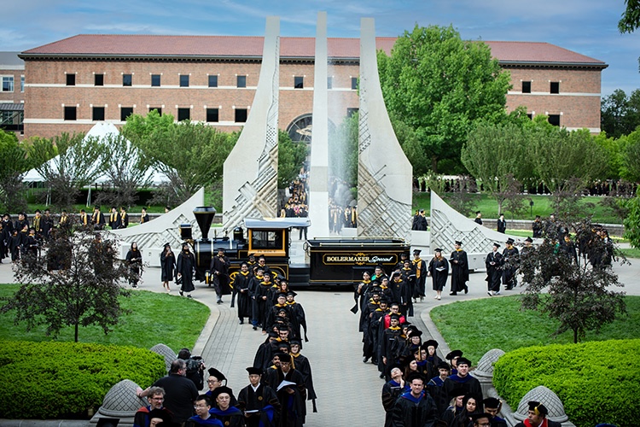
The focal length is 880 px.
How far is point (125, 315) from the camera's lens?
19797mm

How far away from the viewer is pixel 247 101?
7550 cm

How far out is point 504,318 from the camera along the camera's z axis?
20.1 meters

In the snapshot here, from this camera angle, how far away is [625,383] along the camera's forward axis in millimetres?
12352

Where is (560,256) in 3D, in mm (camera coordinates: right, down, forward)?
(4444, 797, 16344)

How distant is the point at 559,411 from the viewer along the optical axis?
1134 centimetres

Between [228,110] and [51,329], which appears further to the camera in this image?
[228,110]

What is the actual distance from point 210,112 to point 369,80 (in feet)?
155

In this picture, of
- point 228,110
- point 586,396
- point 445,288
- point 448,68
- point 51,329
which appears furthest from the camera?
point 228,110

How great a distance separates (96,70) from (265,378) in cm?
6757

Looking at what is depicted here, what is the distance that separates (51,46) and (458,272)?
2356 inches

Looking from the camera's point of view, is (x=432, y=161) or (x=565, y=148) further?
(x=432, y=161)

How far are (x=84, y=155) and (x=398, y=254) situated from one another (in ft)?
96.2

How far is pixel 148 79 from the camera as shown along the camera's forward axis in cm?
7538

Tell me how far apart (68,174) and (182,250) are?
2620 centimetres

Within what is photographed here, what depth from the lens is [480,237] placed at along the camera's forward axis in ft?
97.1

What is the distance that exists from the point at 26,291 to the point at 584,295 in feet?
32.2

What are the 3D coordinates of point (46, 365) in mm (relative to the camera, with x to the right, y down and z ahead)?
(-3937, 2181, 12719)

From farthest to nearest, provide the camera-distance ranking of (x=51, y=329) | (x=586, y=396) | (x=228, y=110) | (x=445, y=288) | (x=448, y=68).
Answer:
(x=228, y=110)
(x=448, y=68)
(x=445, y=288)
(x=51, y=329)
(x=586, y=396)

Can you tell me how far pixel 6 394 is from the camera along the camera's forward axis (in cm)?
1150

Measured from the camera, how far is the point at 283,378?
471 inches

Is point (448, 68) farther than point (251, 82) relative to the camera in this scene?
No

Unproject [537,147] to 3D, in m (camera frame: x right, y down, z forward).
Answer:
(12.42, -3.78, 50.53)
